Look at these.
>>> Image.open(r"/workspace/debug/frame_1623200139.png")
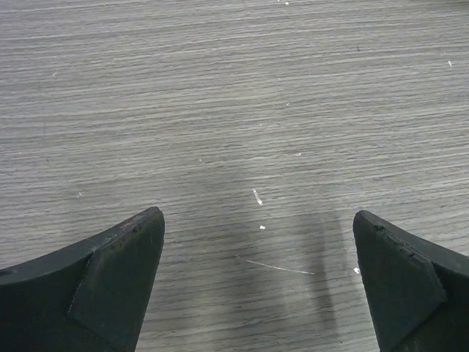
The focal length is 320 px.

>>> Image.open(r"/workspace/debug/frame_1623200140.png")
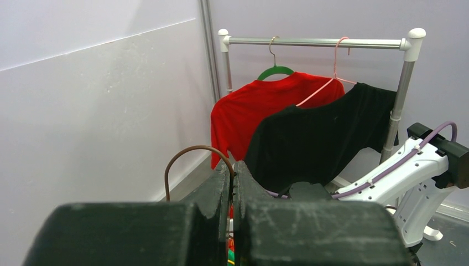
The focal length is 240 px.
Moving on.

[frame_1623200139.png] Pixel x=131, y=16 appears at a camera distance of 22.9 cm.
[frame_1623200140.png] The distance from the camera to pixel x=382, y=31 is 65.1 cm.
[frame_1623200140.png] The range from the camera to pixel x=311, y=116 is 65.7 cm.
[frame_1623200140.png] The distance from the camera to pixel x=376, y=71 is 70.9 cm.
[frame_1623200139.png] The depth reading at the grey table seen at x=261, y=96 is 20.2 cm.
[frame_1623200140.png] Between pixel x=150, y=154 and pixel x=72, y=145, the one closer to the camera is pixel x=72, y=145.
